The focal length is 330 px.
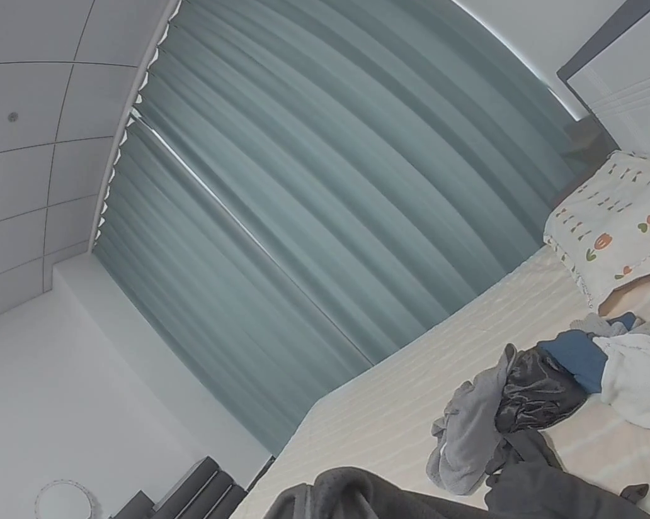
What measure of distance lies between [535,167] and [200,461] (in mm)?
3172

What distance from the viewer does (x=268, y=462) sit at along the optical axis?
2.74 meters

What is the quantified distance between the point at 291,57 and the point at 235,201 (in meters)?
0.93

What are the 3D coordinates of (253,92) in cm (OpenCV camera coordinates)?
(-40.2, -98.6, 181.3)

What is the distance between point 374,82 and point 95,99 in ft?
6.08

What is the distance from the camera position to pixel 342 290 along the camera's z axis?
196.1cm

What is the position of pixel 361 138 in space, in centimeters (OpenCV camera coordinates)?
(18.7, -62.4, 166.5)

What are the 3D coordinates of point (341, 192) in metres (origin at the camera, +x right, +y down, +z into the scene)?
(0.089, -0.365, 1.794)

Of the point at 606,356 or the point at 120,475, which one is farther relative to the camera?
the point at 120,475

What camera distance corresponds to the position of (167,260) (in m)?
2.52

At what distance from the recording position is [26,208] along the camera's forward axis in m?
1.95

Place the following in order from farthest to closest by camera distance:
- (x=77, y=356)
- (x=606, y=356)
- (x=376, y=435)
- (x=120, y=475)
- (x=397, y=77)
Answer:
(x=77, y=356) → (x=120, y=475) → (x=397, y=77) → (x=376, y=435) → (x=606, y=356)

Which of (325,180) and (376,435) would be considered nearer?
(376,435)

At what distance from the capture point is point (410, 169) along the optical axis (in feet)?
5.29

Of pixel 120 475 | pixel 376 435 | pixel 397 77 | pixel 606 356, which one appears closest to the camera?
pixel 606 356

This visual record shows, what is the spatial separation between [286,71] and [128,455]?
3.17m

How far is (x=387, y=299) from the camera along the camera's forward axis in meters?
1.86

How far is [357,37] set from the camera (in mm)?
1513

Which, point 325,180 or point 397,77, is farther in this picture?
point 325,180

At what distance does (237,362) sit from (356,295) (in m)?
1.27

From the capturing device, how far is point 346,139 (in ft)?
5.57

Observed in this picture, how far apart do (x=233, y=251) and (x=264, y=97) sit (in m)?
1.00

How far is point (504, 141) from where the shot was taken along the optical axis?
1399 millimetres
